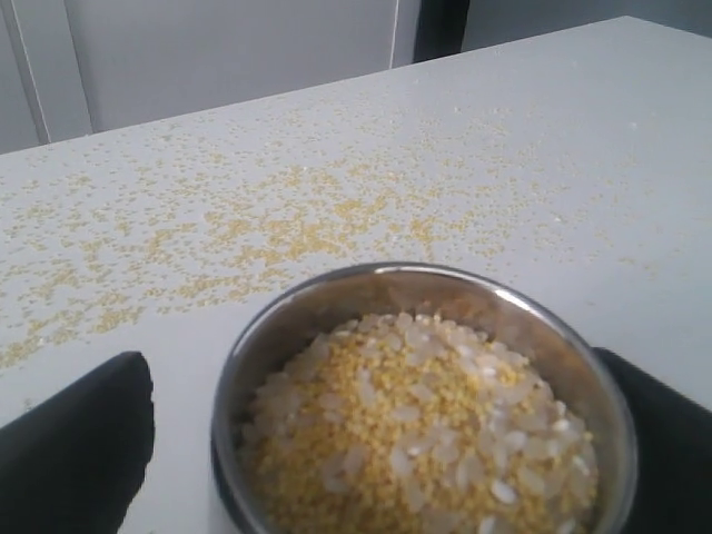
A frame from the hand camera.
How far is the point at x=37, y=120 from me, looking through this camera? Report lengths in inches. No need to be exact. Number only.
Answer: 27
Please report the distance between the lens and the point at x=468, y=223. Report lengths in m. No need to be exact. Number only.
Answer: 0.27
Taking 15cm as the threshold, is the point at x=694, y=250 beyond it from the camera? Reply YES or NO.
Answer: YES
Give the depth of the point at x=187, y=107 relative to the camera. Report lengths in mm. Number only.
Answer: 818
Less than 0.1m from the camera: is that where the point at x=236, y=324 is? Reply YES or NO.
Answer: NO
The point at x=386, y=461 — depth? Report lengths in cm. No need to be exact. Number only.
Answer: 9
